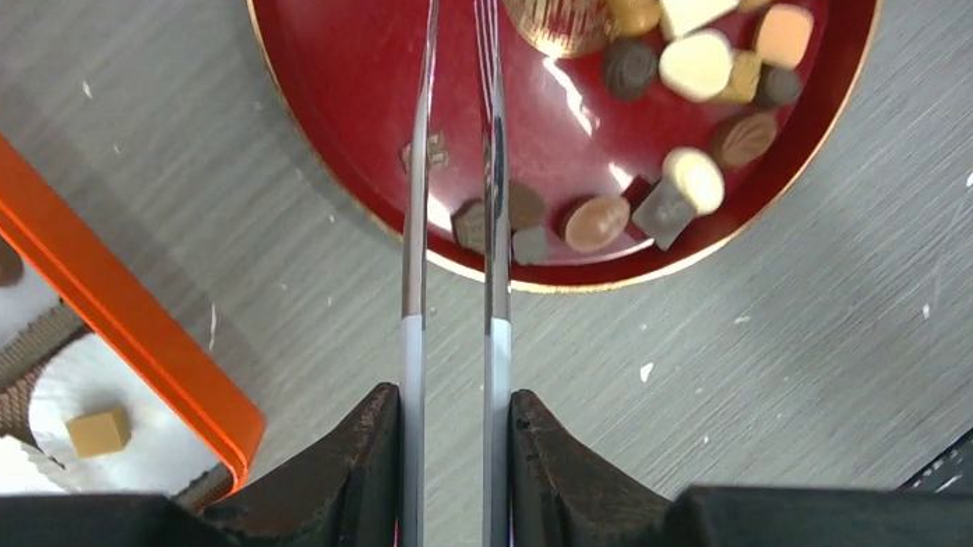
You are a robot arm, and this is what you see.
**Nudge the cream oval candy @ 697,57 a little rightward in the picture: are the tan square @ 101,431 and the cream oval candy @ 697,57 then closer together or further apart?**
further apart

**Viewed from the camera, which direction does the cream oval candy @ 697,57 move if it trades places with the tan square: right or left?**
left

